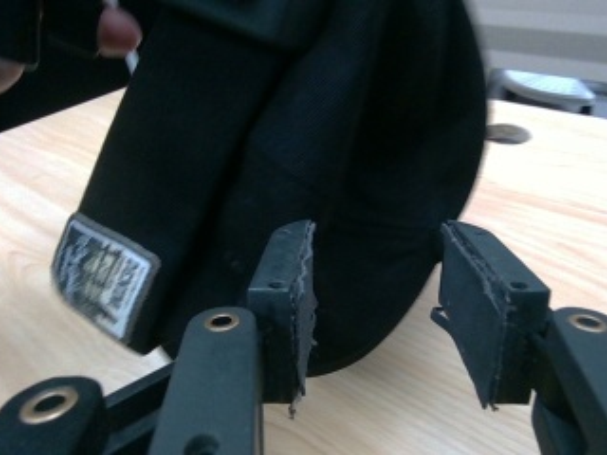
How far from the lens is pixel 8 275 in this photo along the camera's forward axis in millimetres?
332

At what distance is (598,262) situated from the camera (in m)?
0.266

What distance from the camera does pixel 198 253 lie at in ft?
0.445

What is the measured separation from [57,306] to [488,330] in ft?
0.997

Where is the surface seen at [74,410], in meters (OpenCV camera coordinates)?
(-0.029, 0.024, 0.056)

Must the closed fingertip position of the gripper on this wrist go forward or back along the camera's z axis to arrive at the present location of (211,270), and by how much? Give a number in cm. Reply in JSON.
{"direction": "forward", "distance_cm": 2.7}

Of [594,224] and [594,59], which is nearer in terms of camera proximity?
[594,224]

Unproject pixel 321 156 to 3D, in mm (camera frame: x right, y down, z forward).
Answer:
(6, -22, 125)

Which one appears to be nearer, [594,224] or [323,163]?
[323,163]

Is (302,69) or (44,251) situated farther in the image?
(44,251)

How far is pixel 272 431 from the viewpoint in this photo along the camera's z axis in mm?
207

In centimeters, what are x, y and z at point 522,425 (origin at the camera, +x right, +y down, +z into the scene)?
(10.7, 9.7, 19.0)

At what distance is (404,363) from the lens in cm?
22.6

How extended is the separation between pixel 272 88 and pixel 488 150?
1.106ft

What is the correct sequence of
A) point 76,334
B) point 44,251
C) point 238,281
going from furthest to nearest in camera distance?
point 44,251, point 76,334, point 238,281

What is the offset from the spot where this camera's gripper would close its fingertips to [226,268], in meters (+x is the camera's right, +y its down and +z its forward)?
(-0.044, 0.007, 0.024)

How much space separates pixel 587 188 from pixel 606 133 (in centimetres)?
12.0

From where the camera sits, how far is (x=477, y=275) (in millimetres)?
80

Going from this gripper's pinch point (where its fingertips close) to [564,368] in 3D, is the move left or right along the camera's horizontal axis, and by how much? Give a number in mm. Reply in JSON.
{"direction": "right", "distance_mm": 19}

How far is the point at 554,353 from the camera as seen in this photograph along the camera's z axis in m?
0.062

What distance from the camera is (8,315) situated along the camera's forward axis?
297 millimetres

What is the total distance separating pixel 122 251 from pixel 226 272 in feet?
0.135

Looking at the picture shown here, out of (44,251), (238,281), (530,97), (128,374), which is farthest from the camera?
(530,97)

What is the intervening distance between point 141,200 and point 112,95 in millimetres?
583

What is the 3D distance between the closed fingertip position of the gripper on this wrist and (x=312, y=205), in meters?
0.021

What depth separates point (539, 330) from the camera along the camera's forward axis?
0.225 ft

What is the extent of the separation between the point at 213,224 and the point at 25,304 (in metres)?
0.244
